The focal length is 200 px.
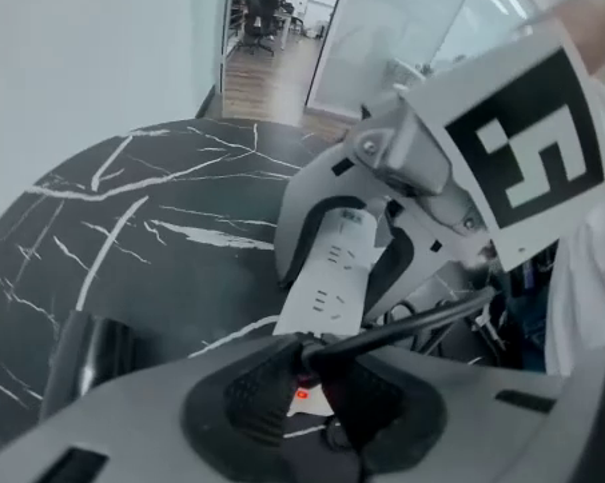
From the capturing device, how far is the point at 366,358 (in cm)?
6.9

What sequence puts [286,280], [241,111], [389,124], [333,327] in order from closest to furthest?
[389,124]
[333,327]
[286,280]
[241,111]

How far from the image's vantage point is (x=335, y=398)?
8.2cm

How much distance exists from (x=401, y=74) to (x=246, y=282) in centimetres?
231.0

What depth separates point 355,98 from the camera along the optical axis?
1.740 meters

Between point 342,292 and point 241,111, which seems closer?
point 342,292

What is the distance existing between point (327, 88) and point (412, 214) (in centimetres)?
220.2

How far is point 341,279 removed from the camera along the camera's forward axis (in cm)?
15.0

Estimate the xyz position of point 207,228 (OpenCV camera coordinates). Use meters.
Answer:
(-0.086, -0.011, 0.172)

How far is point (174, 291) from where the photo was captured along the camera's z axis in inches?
5.42

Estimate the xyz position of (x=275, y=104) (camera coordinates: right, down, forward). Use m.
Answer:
(-0.262, -1.327, 1.719)

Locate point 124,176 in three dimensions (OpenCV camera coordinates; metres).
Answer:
(-0.194, -0.070, 0.172)

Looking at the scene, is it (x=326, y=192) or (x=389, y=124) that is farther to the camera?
(x=326, y=192)

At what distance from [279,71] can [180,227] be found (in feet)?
10.142

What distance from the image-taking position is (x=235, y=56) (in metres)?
2.265

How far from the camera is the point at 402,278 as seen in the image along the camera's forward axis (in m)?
0.125

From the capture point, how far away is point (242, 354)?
77 mm

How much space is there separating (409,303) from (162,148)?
1.095 ft

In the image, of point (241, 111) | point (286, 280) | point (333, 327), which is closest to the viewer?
point (333, 327)

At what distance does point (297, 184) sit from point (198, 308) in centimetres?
11.4

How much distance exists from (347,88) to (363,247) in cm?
217.1

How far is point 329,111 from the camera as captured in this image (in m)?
1.880

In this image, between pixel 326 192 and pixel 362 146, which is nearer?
pixel 362 146
